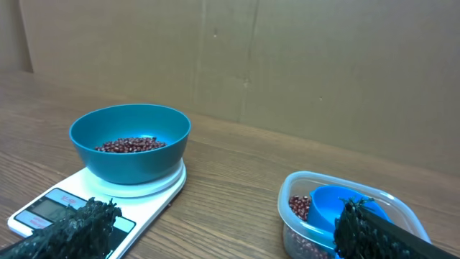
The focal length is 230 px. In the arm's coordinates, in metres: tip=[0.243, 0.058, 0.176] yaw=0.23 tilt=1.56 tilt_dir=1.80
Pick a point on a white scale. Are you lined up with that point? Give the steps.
White scale: pixel (142, 200)
Spot straight below the gripper: below the picture
Error right in the picture ~ -0.098 m
Error up in the picture ~ 0.172 m
Picture right, in the arm's axes = (cos(yaw), sin(yaw)) = (cos(0.23), sin(0.23)) = (0.974, 0.228)
Picture up, in the arm's axes = (-sin(yaw), cos(yaw)) = (-0.228, 0.974)
Move = error right * picture right + error up * picture up = -0.098 * (0.974, 0.228) + 0.172 * (-0.228, 0.974) = (-0.135, 0.145) m
Goal = tip + move = (0.243, 0.058) + (-0.135, 0.145) = (0.108, 0.203) m
Distance to move = sqrt((-0.135)**2 + 0.145**2) = 0.198 m
Lined up (within 0.02 m)? 0.198 >= 0.02, so no
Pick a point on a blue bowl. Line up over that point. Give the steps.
Blue bowl: pixel (128, 121)
Spot straight below the gripper: below the picture
Error right in the picture ~ -0.168 m
Error up in the picture ~ 0.306 m
Picture right, in the arm's axes = (cos(yaw), sin(yaw)) = (cos(0.23), sin(0.23)) = (0.974, 0.228)
Picture up, in the arm's axes = (-sin(yaw), cos(yaw)) = (-0.228, 0.974)
Move = error right * picture right + error up * picture up = -0.168 * (0.974, 0.228) + 0.306 * (-0.228, 0.974) = (-0.233, 0.260) m
Goal = tip + move = (0.243, 0.058) + (-0.233, 0.260) = (0.010, 0.318) m
Distance to move = sqrt((-0.233)**2 + 0.260**2) = 0.349 m
Lined up already (within 0.02 m)? 0.349 >= 0.02, so no
